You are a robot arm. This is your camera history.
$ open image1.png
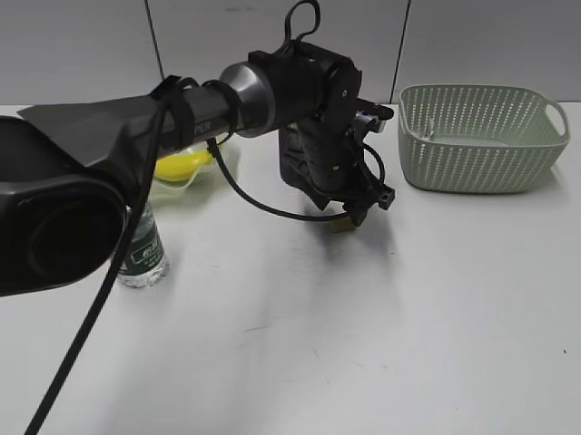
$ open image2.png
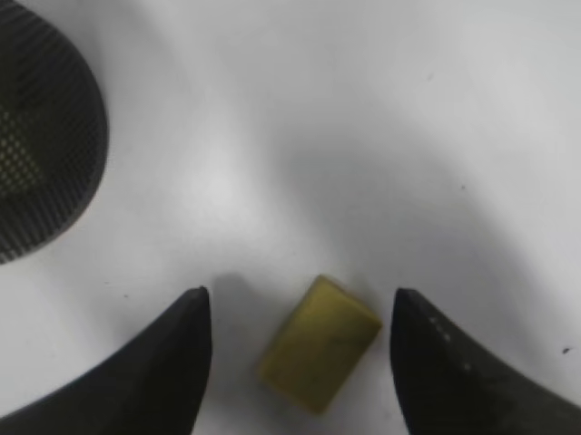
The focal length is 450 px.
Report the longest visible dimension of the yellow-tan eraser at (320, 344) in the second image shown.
3.5 cm
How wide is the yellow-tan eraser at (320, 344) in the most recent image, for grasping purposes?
2.4 cm
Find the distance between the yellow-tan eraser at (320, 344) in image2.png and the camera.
12.9 cm
